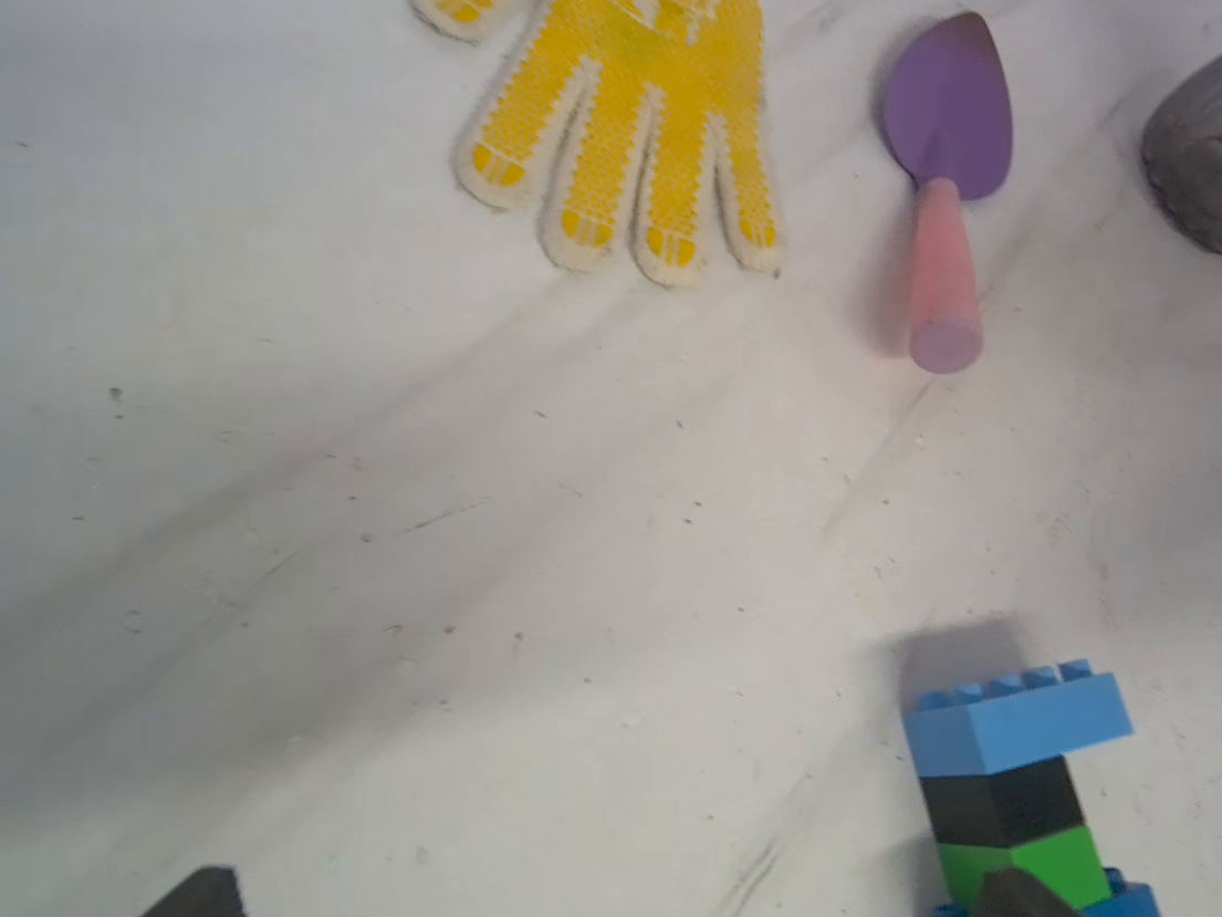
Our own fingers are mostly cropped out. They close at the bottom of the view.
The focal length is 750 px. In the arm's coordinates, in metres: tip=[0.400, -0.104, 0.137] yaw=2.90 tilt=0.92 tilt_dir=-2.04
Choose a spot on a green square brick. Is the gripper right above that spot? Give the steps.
Green square brick: at (1061, 855)
Where the gripper would land: (499, 876)
Offset right in the image ≈ 0.160 m
Offset up in the image ≈ 0.004 m
Image right, in the arm's axes = (cos(yaw), sin(yaw)) = (cos(2.90), sin(2.90)) = (-0.971, 0.239)
Image up, in the arm's axes = (-sin(yaw), cos(yaw)) = (-0.239, -0.971)
Move = offset right × image right + offset up × image up = 0.160 × (-0.971, 0.239) + 0.004 × (-0.239, -0.971) = (-0.156, 0.034) m
New position = tip + move = (0.400, -0.104) + (-0.156, 0.034) = (0.244, -0.070) m
Length of the move = √((-0.156)² + 0.034²) = 0.160 m
Lined up (within 0.02 m)? 0.160 ≥ 0.02, so no
